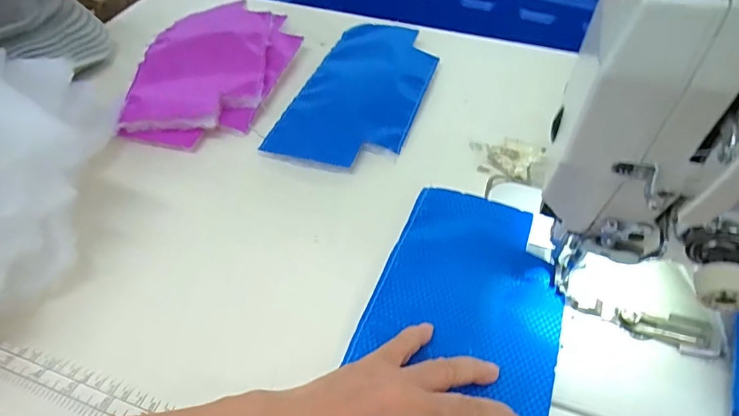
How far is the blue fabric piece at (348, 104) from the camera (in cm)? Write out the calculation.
Endpoints: (417, 31), (319, 163)
Real span: about 16.7 cm
Apparent span = sqrt((417 - 319)^2 + (163 - 31)^2) = 164 px
Focal length: about 460 px
Depth = focal length * real span / apparent span = 460 * 16.7 / 164 = 46.8 cm
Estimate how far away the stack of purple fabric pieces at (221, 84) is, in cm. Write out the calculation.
Endpoints: (244, 0), (155, 145)
Real span: about 17.8 cm
Apparent span = sqrt((244 - 155)^2 + (145 - 0)^2) = 170 px
Depth = focal length * real span / apparent span = 460 * 17.8 / 170 = 48.2 cm
